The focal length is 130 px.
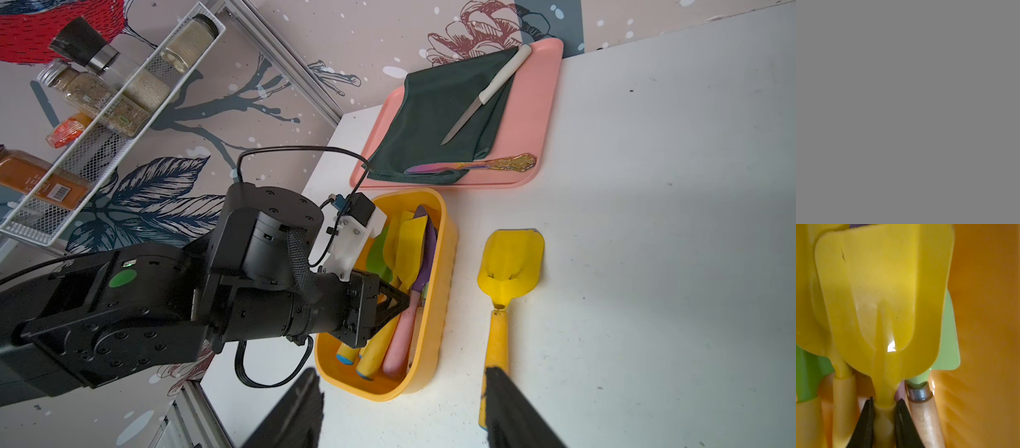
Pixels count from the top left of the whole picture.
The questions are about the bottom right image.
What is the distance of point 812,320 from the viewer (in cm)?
6.6

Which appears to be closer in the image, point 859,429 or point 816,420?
point 859,429

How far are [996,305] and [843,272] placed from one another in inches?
3.24

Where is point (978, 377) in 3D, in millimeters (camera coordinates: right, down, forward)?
(43, 24, 90)

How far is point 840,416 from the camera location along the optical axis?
0.08 m

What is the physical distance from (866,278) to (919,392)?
3.47 inches

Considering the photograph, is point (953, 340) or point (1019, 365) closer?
point (1019, 365)

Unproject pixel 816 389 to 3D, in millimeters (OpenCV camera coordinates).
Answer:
(-67, 37, 82)

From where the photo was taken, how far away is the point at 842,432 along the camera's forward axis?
0.265ft

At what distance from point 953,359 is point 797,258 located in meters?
0.11

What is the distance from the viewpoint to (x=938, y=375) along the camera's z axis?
121 mm

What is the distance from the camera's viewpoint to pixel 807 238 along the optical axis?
0.190 feet

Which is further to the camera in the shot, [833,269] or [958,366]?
[958,366]

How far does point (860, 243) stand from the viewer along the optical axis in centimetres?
6.1

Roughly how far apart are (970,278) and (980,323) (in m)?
0.03

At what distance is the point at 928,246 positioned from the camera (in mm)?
66

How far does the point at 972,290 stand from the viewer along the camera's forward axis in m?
0.08
